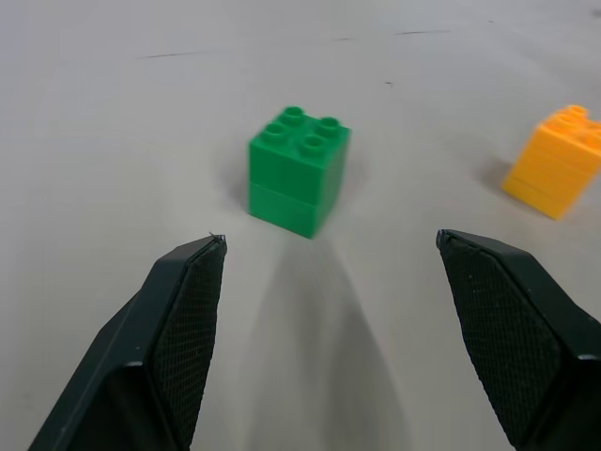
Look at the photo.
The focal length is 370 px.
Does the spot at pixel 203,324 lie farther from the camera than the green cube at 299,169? No.
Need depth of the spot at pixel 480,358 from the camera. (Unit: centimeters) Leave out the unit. 8.0
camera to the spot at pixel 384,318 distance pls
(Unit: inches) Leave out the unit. 5.2
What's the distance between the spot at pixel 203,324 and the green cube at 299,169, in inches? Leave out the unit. 2.9
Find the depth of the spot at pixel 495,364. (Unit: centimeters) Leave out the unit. 7.3
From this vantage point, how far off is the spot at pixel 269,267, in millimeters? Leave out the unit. 148
